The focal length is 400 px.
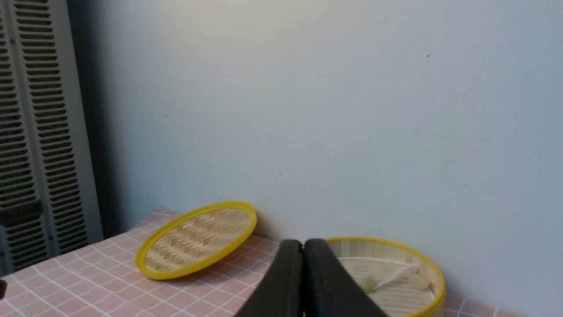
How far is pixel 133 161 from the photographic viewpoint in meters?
0.964

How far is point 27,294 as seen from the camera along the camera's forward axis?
596 mm

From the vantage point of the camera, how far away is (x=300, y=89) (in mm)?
654

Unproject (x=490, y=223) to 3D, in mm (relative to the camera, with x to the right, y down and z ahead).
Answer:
(288, 84, 551)

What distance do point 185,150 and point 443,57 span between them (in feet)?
1.775

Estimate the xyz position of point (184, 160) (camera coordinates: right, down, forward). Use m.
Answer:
(-0.208, -0.005, 0.860)

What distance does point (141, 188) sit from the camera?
3.206 feet

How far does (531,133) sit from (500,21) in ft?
0.463

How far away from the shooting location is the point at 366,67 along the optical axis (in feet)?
1.909

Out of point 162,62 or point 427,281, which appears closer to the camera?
point 427,281

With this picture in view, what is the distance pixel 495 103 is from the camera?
19.88 inches

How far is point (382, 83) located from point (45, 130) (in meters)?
0.712

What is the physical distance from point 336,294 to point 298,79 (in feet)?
1.958

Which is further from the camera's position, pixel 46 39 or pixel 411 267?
pixel 46 39

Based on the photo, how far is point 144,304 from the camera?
0.561 m

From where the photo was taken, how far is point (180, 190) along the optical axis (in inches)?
35.31

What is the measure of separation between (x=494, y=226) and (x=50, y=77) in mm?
884

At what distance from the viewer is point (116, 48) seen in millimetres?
888

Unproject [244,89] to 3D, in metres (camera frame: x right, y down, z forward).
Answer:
(-0.067, -0.131, 0.719)

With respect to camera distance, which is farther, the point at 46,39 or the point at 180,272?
the point at 46,39

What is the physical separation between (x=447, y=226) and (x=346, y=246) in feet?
0.523
